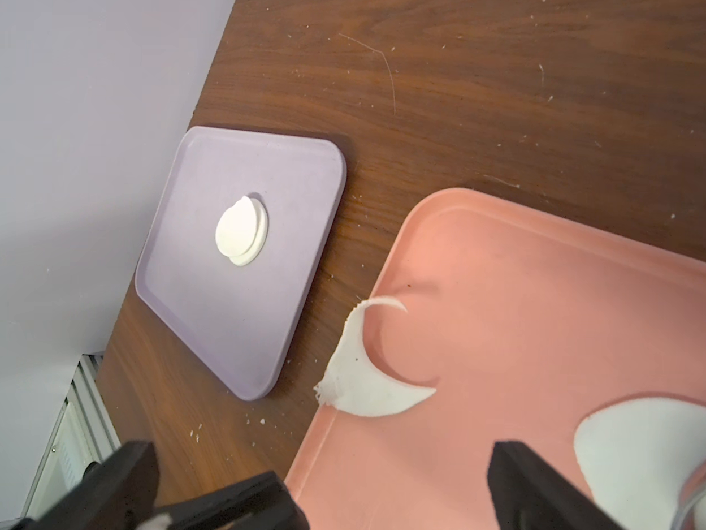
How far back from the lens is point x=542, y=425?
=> 8.4 inches
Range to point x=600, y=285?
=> 8.4 inches
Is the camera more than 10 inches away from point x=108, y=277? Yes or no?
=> yes
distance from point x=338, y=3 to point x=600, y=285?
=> 13.6 inches
